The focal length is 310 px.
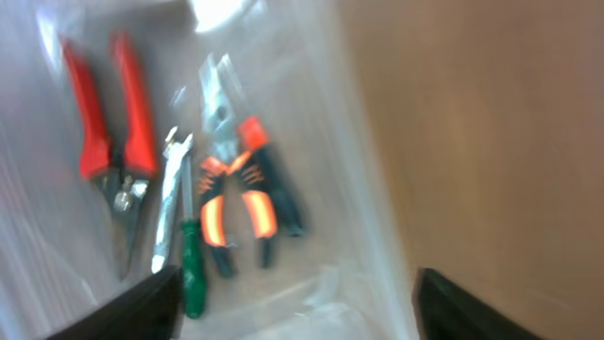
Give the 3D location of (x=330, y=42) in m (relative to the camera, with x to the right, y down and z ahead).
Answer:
(0.026, -0.104, 0.250)

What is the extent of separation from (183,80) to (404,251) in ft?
0.77

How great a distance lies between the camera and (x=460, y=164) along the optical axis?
0.28 metres

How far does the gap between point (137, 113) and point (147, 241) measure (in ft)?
0.32

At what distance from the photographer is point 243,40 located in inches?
9.35

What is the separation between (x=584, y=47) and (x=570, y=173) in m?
0.12

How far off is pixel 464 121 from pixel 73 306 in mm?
355

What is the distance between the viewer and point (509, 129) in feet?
0.94

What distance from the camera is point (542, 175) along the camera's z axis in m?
0.29

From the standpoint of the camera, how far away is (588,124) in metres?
0.30

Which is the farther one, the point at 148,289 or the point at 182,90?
the point at 182,90

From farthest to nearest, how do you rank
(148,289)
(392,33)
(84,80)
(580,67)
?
(580,67) → (392,33) → (84,80) → (148,289)

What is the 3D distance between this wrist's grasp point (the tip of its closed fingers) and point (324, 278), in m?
0.18

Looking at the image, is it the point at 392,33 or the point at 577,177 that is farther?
the point at 577,177

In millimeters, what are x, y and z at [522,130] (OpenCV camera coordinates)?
(212, -36, 288)

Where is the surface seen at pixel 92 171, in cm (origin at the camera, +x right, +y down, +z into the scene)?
(-14.3, 0.2, 20.9)

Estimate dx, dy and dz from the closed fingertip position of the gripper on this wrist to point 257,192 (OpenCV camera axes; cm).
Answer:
(-3.2, -1.7, 14.3)

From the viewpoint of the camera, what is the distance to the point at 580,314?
12.36 inches

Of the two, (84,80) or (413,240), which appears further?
(413,240)

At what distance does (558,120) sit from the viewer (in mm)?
295

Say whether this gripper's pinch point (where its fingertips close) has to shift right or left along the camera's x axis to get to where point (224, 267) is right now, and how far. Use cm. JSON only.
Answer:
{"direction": "left", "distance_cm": 5.8}

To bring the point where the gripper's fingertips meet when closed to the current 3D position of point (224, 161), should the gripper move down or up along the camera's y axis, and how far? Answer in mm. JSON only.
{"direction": "up", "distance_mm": 40}

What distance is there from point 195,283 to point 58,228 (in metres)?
0.11

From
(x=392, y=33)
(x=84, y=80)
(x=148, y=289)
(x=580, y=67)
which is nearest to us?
(x=148, y=289)

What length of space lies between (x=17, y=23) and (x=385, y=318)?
14.39 inches

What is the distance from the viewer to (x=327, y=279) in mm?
262

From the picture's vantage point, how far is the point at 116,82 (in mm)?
223
